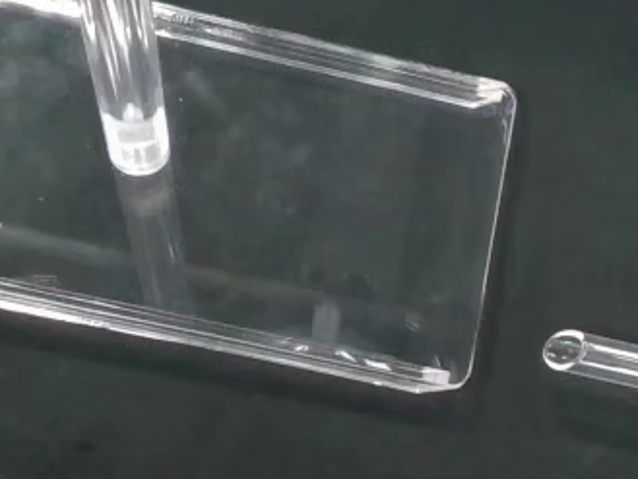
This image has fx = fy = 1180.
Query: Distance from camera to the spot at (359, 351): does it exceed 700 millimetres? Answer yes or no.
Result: no
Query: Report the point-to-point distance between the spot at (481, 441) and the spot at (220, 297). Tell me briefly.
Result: It comes to 79 millimetres.
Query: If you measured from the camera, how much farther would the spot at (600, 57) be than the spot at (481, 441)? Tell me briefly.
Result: Estimated 50 millimetres.
